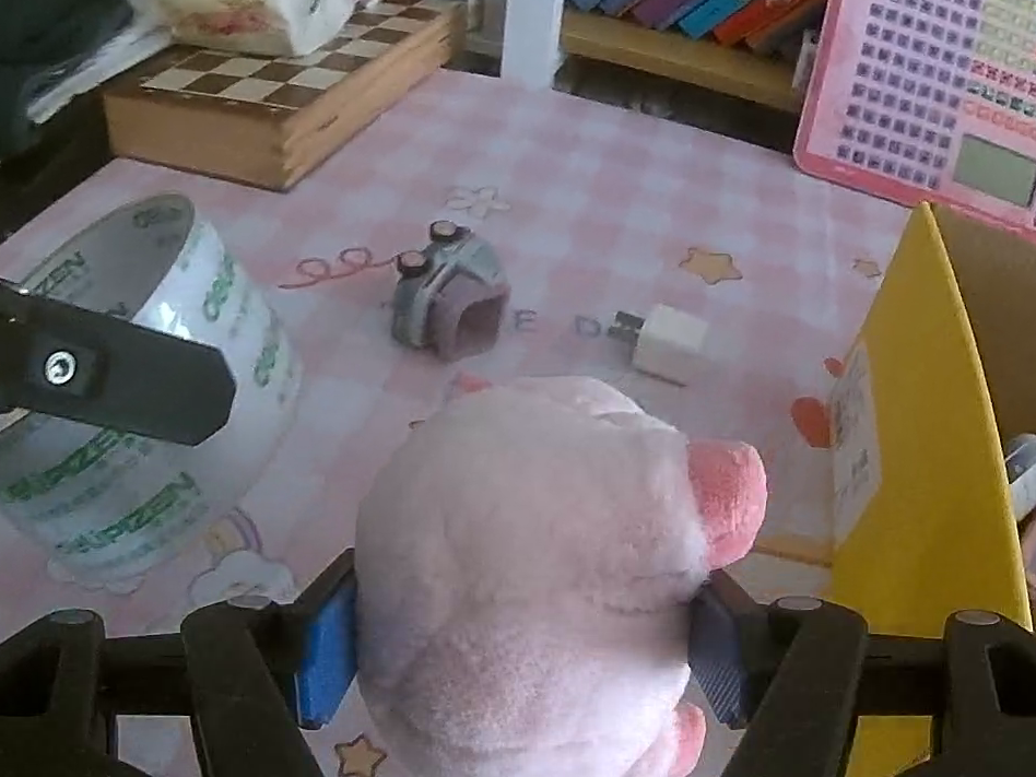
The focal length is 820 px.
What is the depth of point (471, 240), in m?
0.379
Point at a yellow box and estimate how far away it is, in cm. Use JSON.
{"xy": [930, 433], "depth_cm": 24.2}
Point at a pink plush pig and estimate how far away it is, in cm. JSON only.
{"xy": [537, 575], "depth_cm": 11.1}
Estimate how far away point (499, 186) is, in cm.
49.8
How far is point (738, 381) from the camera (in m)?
0.386
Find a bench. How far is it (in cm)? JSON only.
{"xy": [602, 138], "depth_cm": 56.4}
